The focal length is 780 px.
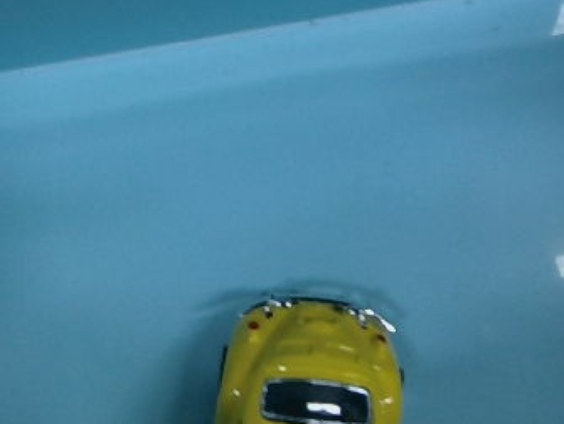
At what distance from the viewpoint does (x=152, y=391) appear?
222 mm

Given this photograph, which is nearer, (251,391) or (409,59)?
(251,391)

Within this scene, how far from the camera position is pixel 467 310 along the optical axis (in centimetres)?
22.6

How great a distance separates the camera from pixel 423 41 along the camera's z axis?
8.91 inches

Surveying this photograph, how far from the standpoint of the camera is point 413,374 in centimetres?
22.6

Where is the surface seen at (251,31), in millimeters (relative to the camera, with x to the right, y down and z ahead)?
(-9, -53, 225)

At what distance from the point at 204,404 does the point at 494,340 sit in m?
0.08

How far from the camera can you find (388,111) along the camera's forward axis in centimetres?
22.6

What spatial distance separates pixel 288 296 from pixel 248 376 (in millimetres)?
32

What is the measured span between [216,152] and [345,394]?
0.08 m

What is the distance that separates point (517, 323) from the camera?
22.7cm

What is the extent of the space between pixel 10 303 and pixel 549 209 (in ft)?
0.51

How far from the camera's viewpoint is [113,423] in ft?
0.73

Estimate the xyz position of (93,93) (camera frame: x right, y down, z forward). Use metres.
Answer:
(-0.055, -0.035, 0.222)

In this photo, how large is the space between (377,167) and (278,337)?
0.06 meters

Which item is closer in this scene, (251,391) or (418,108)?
(251,391)

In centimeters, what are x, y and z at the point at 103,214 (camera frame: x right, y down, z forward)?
(-5.2, 0.1, 22.1)

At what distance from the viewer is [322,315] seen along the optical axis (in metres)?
0.20

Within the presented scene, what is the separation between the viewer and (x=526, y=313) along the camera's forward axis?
0.745 feet

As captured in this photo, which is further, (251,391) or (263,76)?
(263,76)

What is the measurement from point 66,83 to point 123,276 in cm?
5.9
